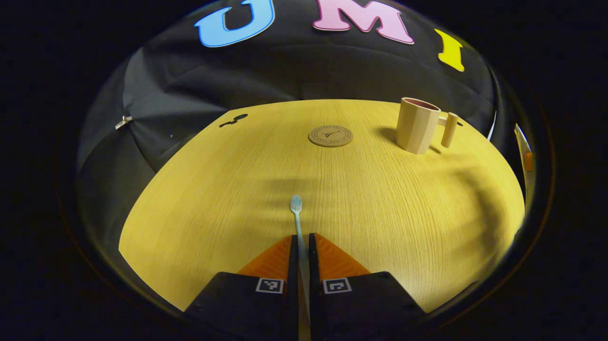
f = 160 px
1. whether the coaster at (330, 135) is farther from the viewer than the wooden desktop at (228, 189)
yes
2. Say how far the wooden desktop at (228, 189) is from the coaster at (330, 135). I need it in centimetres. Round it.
about 22 cm
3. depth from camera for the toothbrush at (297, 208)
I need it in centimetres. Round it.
about 17 cm
